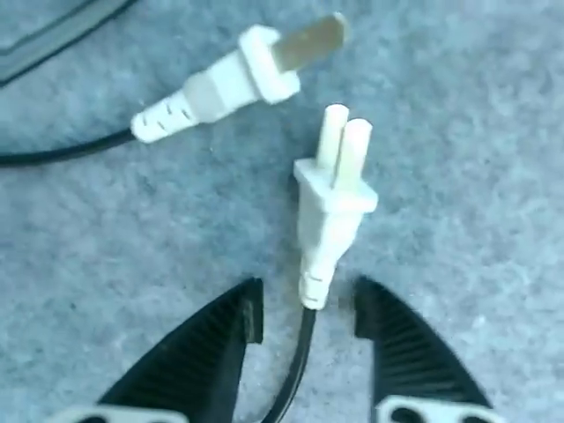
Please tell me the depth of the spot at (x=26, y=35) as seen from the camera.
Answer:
Roughly 88 millimetres.
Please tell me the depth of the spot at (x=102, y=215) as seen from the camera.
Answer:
Roughly 106 millimetres.
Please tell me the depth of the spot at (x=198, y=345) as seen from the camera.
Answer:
Roughly 93 millimetres.
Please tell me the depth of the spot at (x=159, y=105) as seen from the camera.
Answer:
Roughly 90 millimetres.
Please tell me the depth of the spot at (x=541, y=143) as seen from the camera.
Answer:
Roughly 99 millimetres.
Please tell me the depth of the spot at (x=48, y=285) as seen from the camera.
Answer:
Roughly 116 millimetres.
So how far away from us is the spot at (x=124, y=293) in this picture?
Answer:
The spot at (x=124, y=293) sits about 117 millimetres away.
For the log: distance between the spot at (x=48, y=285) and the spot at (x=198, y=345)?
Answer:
My estimate is 55 millimetres.
